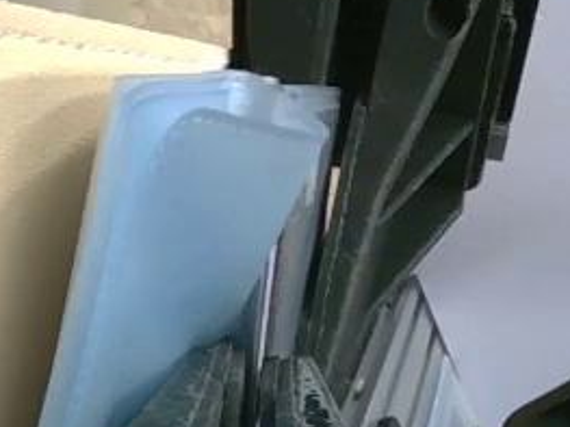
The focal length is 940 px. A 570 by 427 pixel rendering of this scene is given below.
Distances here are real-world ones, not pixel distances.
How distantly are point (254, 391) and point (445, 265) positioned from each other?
0.640m

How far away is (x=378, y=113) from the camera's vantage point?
0.593 ft

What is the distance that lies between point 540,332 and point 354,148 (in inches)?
24.19

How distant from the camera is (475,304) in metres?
0.762

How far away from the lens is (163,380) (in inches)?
4.93

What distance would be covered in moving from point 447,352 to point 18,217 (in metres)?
0.700

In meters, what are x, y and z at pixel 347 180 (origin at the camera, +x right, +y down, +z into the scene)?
(0.012, -0.006, 0.180)

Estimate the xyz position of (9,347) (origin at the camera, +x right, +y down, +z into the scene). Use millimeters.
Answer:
(-33, 16, 113)

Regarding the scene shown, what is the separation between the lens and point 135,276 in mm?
110

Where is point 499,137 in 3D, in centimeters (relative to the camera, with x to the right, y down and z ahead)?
(5.6, -2.0, 24.2)

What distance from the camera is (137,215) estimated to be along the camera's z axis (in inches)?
4.19

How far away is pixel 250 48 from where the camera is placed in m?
0.190

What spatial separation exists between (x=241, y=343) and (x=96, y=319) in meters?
0.035

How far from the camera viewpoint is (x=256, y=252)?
0.426 feet

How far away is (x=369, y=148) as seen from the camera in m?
0.181

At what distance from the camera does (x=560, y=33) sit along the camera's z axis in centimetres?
67.4
